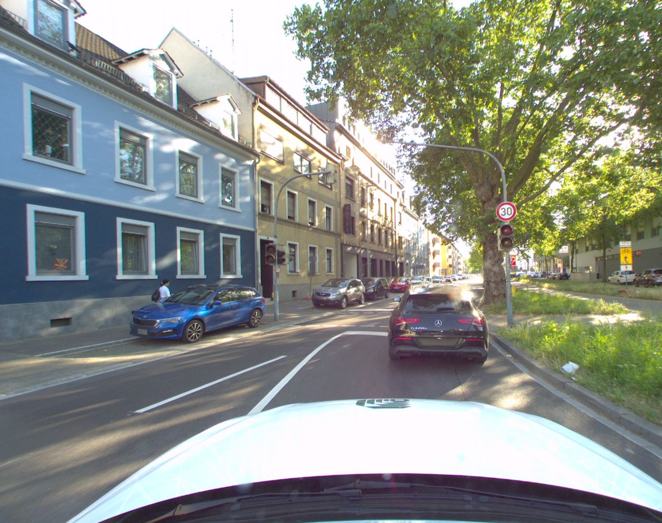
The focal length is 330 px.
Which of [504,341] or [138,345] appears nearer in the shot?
[504,341]

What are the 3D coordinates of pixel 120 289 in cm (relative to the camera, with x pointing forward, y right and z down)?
(1242, -708, 99)

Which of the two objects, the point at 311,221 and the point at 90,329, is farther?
the point at 311,221

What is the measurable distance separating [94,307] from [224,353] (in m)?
6.38

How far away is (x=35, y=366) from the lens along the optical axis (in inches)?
289

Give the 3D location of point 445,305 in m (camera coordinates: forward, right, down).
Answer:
(5.02, 1.86, 0.70)

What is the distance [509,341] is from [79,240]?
12849mm

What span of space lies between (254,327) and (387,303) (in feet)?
29.2

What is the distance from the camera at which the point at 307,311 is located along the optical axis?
16.3m

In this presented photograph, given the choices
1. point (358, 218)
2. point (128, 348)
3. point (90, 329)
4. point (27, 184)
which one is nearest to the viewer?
point (128, 348)

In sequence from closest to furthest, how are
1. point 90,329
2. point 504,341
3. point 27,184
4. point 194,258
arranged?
1. point 504,341
2. point 27,184
3. point 90,329
4. point 194,258

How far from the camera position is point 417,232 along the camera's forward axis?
55749 mm

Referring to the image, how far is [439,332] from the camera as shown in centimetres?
488

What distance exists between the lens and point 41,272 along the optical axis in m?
10.8

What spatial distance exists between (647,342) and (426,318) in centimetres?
336

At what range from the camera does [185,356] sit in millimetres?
7806

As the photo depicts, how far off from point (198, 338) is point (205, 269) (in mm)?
6582

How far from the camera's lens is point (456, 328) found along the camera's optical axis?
16.0 feet

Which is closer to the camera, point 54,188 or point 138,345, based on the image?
point 138,345

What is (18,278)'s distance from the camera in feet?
33.5

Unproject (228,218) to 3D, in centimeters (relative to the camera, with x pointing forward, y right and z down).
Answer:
(1692, -483, -206)

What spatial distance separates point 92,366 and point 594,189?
20.0m

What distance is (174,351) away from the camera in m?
8.50
